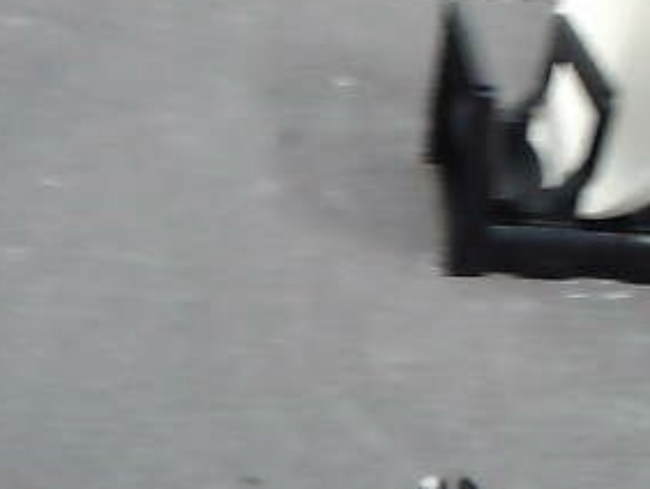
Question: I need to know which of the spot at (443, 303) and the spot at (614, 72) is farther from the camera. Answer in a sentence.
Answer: It would be the spot at (614, 72).

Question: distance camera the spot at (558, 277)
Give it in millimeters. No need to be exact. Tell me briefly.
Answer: Estimated at 421 millimeters.

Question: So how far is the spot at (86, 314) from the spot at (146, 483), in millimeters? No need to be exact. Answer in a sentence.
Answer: They're about 89 millimeters apart.

